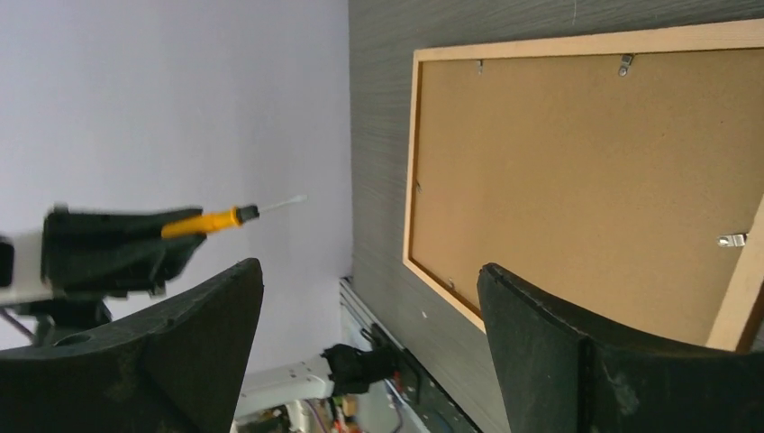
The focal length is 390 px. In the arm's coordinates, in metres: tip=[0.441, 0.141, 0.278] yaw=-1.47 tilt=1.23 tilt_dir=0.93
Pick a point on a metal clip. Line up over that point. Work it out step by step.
Metal clip: pixel (736, 239)
Where the gripper would land: (714, 218)
Offset right in the picture ~ 0.014 m
Offset up in the picture ~ -0.011 m
Picture right, in the arm's axes = (cos(yaw), sin(yaw)) = (cos(-1.47), sin(-1.47)) = (0.101, -0.995)
Picture up, in the arm's axes = (-sin(yaw), cos(yaw)) = (0.995, 0.101)
Move = offset right * picture right + offset up * picture up = 0.014 * (0.101, -0.995) + (-0.011) * (0.995, 0.101) = (-0.010, -0.015) m
New position = tip + move = (0.441, 0.141) + (-0.010, -0.015) = (0.431, 0.126) m
Distance to move = sqrt((-0.010)**2 + (-0.015)**2) = 0.018 m
Lined up to begin with (within 0.02 m)? 0.018 < 0.02, so yes
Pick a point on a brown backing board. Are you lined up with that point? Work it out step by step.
Brown backing board: pixel (579, 187)
Where the gripper would land: (714, 218)
Offset right in the picture ~ -0.104 m
Offset up in the picture ~ 0.013 m
Picture right, in the arm's axes = (cos(yaw), sin(yaw)) = (cos(-1.47), sin(-1.47)) = (0.101, -0.995)
Picture up, in the arm's axes = (-sin(yaw), cos(yaw)) = (0.995, 0.101)
Move = offset right * picture right + offset up * picture up = -0.104 * (0.101, -0.995) + 0.013 * (0.995, 0.101) = (0.002, 0.105) m
New position = tip + move = (0.441, 0.141) + (0.002, 0.105) = (0.443, 0.246) m
Distance to move = sqrt(0.002**2 + 0.105**2) = 0.105 m
Lined up (within 0.02 m)? 0.105 >= 0.02, so no
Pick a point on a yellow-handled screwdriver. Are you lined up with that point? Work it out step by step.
Yellow-handled screwdriver: pixel (215, 221)
Where the gripper would land: (714, 218)
Offset right in the picture ~ -0.219 m
Offset up in the picture ~ -0.014 m
Picture right, in the arm's axes = (cos(yaw), sin(yaw)) = (cos(-1.47), sin(-1.47)) = (0.101, -0.995)
Picture up, in the arm's axes = (-sin(yaw), cos(yaw)) = (0.995, 0.101)
Move = offset right * picture right + offset up * picture up = -0.219 * (0.101, -0.995) + (-0.014) * (0.995, 0.101) = (-0.036, 0.216) m
New position = tip + move = (0.441, 0.141) + (-0.036, 0.216) = (0.405, 0.357) m
Distance to move = sqrt((-0.036)**2 + 0.216**2) = 0.219 m
Lined up (within 0.02 m)? 0.219 >= 0.02, so no
